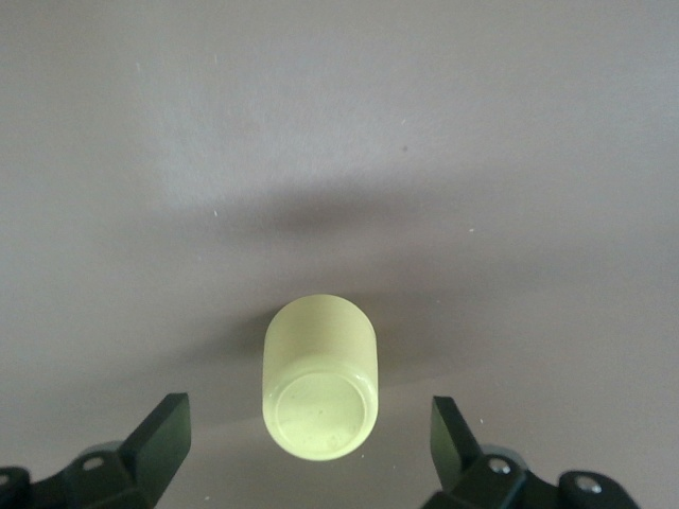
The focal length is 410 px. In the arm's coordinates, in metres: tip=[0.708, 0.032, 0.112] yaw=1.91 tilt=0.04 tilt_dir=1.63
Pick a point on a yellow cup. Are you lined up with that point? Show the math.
Yellow cup: pixel (319, 381)
Going straight down, the gripper lands at: (316, 371)
Offset right in the image ≈ 0.002 m
Offset up in the image ≈ -0.005 m
Image right, in the arm's axes = (cos(yaw), sin(yaw)) = (cos(1.91), sin(1.91)) = (-0.333, 0.943)
Image up, in the arm's axes = (-sin(yaw), cos(yaw)) = (-0.943, -0.333)
Move = offset right × image right + offset up × image up = 0.002 × (-0.333, 0.943) + (-0.005) × (-0.943, -0.333) = (0.004, 0.004) m
Goal = tip + move = (0.708, 0.032) + (0.004, 0.004) = (0.712, 0.036) m
Length of the move = √(0.004² + 0.004²) = 0.006 m
Lined up (within 0.02 m)? 0.006 < 0.02, so yes
